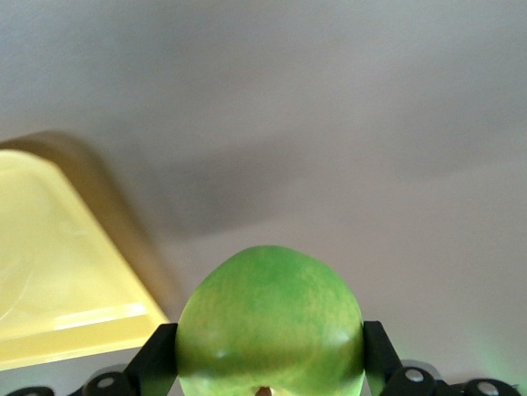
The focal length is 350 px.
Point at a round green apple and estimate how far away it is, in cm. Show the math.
Position in the image: (270, 330)
Opposite edges: (177, 333), (362, 333)
Apparent size = 362 - 177 = 185 px
Physical size ~ 7.4 cm
Distance = focal length * physical size / apparent size = 350 * 7.4 / 185 = 14.0 cm
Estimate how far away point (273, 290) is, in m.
0.14
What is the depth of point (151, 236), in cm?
35.9
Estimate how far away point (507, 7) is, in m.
0.24
